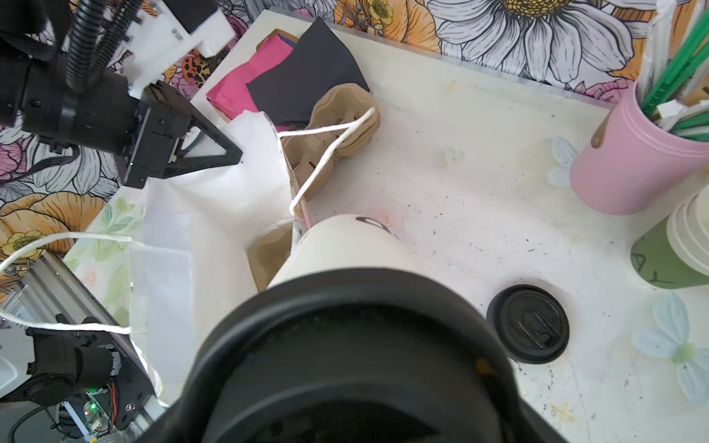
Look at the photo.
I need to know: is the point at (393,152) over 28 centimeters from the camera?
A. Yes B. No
A
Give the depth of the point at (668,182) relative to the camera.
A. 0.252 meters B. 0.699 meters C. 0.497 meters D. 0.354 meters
D
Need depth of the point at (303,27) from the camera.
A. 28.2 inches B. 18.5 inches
A
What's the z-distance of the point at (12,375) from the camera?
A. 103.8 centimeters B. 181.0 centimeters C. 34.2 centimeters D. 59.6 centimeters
C
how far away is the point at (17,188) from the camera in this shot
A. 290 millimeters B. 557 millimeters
B
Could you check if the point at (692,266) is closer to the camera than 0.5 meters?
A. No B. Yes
B
